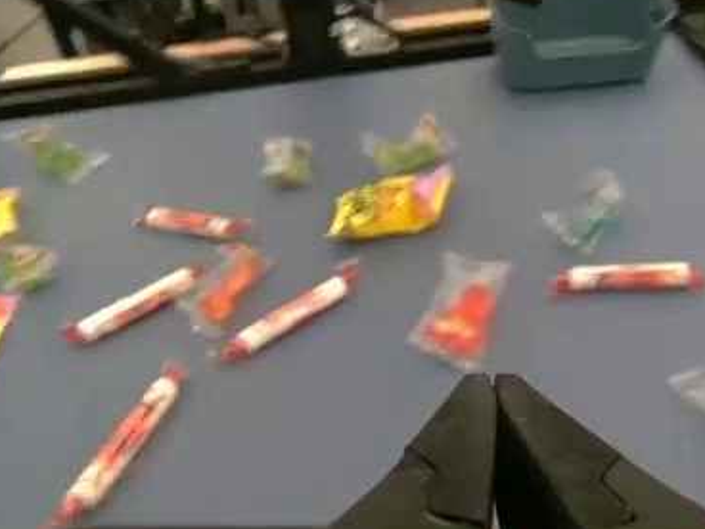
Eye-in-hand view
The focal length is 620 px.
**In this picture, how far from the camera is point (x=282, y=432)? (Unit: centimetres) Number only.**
27.7

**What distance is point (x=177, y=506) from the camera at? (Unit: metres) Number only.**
0.255

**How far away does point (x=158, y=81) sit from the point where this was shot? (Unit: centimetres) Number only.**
62.8

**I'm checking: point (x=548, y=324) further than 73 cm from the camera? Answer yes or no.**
No.

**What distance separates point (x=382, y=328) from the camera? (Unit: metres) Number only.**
0.321

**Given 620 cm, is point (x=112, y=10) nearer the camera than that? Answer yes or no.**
Yes.

